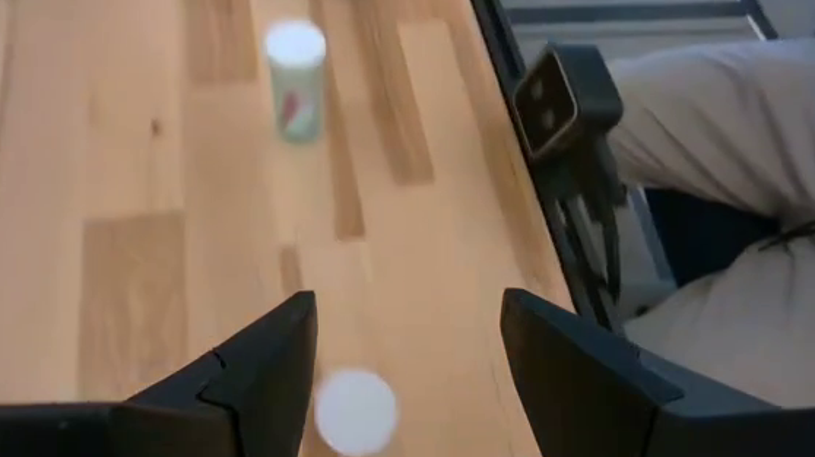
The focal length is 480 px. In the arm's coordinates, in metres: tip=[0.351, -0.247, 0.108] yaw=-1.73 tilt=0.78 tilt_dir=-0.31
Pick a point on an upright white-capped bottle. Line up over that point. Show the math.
Upright white-capped bottle: pixel (355, 411)
Spot straight below the gripper: (352, 374)
Error right in the picture ≈ -0.006 m
Error up in the picture ≈ -0.019 m
Picture right, in the arm's axes = (cos(yaw), sin(yaw)) = (cos(-1.73), sin(-1.73)) = (-0.159, -0.987)
Picture up, in the arm's axes = (-sin(yaw), cos(yaw)) = (0.987, -0.159)
Move = error right × picture right + error up × picture up = -0.006 × (-0.159, -0.987) + (-0.019) × (0.987, -0.159) = (-0.018, 0.009) m
Goal = tip + move = (0.351, -0.247) + (-0.018, 0.009) = (0.333, -0.238) m
Length of the move = √((-0.018)² + 0.009²) = 0.02012 m
Lined up before the move (within 0.02 m)? 0.02012 ≥ 0.02, so no
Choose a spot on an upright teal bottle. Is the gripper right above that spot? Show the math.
Upright teal bottle: pixel (295, 81)
Spot straight below the gripper: (352, 374)
Error right in the picture ≈ -0.033 m
Error up in the picture ≈ 0.116 m
Picture right, in the arm's axes = (cos(yaw), sin(yaw)) = (cos(-1.73), sin(-1.73)) = (-0.159, -0.987)
Picture up, in the arm's axes = (-sin(yaw), cos(yaw)) = (0.987, -0.159)
Move = error right × picture right + error up × picture up = -0.033 × (-0.159, -0.987) + 0.116 × (0.987, -0.159) = (0.120, 0.014) m
Goal = tip + move = (0.351, -0.247) + (0.120, 0.014) = (0.471, -0.233) m
Length of the move = √(0.120² + 0.014²) = 0.121 m
Lined up (within 0.02 m)? 0.121 ≥ 0.02, so no
